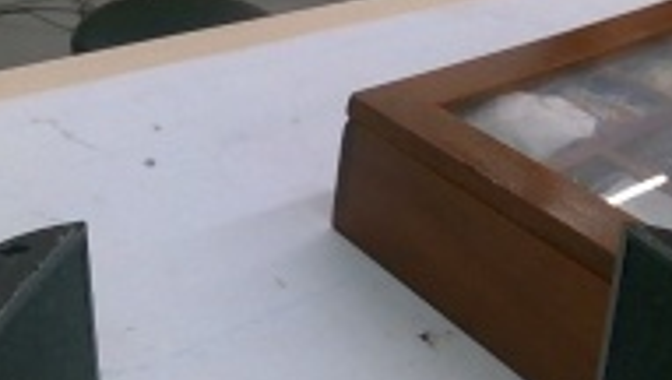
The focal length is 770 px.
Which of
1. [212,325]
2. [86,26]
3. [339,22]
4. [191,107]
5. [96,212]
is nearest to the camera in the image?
[212,325]

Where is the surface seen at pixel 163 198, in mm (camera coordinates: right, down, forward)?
(-75, 4, 326)

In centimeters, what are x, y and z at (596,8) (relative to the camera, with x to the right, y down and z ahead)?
(19.4, -13.4, 60.3)

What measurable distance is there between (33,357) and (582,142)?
0.250 meters

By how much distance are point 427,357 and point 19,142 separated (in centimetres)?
21.8

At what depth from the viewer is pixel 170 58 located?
0.450 meters

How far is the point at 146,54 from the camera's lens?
17.88 inches

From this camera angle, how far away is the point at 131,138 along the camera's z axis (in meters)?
0.366

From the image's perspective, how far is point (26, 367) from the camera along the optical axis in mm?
79

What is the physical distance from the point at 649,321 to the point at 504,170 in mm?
158

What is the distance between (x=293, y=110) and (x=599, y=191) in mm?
187

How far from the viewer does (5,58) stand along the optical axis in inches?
80.18

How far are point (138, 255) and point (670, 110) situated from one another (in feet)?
0.735

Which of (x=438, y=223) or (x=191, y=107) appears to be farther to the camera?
(x=191, y=107)

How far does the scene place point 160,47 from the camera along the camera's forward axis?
46.3 centimetres

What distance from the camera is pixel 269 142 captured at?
37.7 cm

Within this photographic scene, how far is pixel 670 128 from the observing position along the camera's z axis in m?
0.314

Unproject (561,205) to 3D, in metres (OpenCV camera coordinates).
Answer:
(0.068, 0.005, 0.239)

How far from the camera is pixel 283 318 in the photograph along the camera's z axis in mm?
269

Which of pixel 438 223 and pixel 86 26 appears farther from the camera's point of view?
pixel 86 26

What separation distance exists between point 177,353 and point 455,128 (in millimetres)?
124

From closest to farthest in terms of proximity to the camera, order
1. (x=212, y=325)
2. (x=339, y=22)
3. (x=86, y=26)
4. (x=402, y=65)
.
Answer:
(x=212, y=325)
(x=402, y=65)
(x=339, y=22)
(x=86, y=26)

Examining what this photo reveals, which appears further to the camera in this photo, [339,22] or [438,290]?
[339,22]
